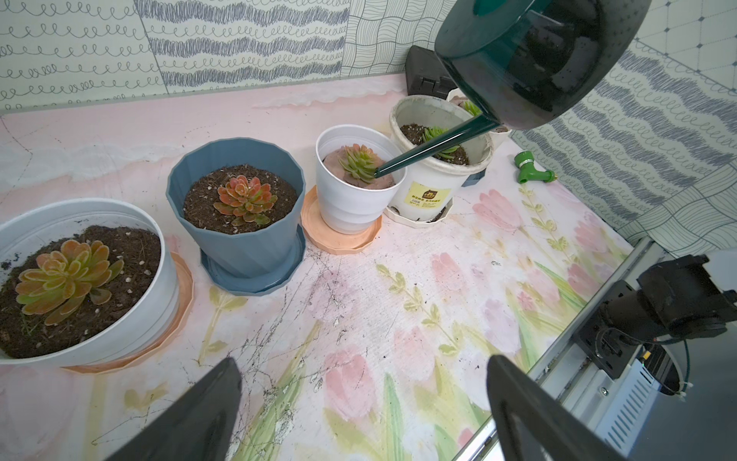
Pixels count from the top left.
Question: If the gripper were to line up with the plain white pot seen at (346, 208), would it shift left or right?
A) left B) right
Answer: A

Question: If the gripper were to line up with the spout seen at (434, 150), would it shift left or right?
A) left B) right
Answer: B

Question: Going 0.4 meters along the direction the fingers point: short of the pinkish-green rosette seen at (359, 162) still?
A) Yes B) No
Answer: B

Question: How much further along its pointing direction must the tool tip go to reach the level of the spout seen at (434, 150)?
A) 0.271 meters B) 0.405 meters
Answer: A

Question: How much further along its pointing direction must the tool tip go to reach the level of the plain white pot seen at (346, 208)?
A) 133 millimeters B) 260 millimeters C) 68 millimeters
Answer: B

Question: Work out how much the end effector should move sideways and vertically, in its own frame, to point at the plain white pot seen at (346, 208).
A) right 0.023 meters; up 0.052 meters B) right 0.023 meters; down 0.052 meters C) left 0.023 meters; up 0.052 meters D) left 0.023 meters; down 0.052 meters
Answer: D

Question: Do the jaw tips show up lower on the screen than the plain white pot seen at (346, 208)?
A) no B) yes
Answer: B

